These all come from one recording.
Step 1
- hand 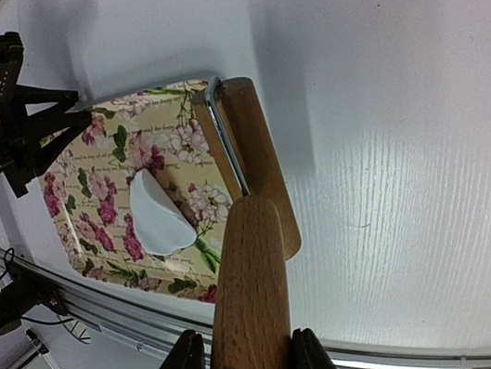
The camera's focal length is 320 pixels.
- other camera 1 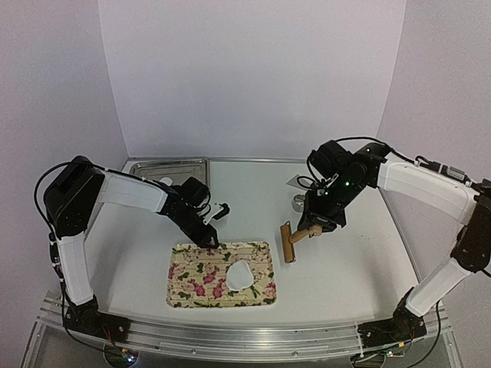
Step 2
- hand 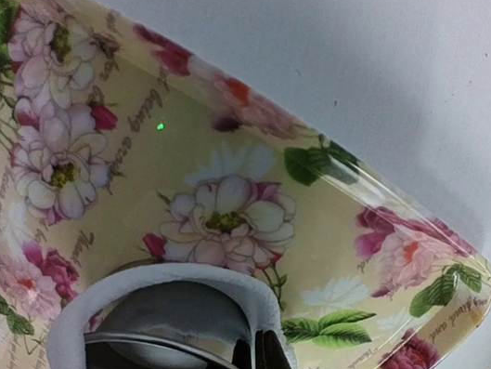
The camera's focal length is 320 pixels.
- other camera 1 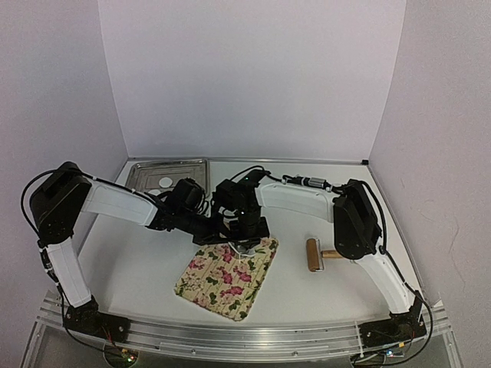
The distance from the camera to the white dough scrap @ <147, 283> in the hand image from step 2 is 9 cm.
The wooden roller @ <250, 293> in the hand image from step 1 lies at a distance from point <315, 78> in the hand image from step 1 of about 17 cm.
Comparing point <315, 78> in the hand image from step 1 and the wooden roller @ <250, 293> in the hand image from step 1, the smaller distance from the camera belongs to the wooden roller @ <250, 293> in the hand image from step 1.
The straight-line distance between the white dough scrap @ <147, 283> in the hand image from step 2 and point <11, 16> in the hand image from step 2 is 9 cm.
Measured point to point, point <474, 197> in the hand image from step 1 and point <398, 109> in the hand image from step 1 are 9 cm apart.
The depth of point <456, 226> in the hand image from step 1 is 21 cm.
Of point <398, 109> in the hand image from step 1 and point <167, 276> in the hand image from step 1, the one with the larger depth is point <167, 276> in the hand image from step 1.
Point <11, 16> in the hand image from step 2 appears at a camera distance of 7 cm.
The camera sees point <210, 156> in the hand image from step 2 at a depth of 9 cm.
